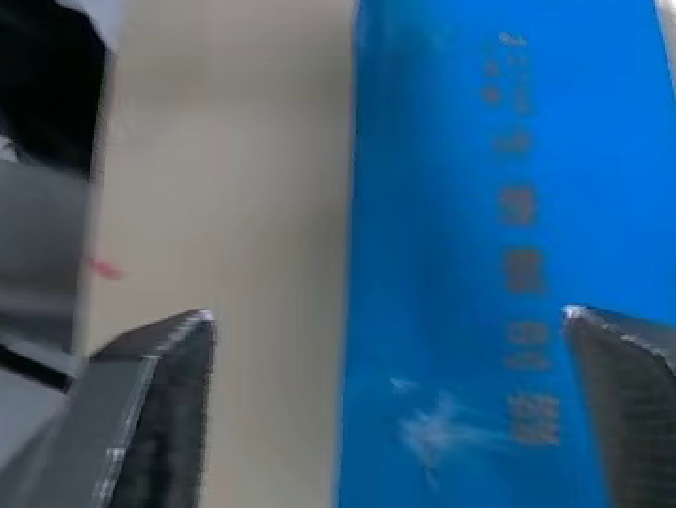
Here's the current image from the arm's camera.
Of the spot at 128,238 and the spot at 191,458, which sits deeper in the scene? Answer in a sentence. I'd go with the spot at 128,238.
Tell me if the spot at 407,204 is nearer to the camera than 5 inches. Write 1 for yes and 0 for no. 0
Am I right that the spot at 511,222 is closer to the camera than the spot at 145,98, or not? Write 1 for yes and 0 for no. 1
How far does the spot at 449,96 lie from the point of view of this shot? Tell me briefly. Roughly 7.5 inches from the viewpoint.
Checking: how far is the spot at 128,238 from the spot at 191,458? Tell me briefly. About 5.6 inches apart.
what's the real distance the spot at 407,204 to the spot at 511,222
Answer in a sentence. My estimate is 1.0 inches.
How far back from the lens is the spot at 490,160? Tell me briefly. Maybe 7.0 inches.
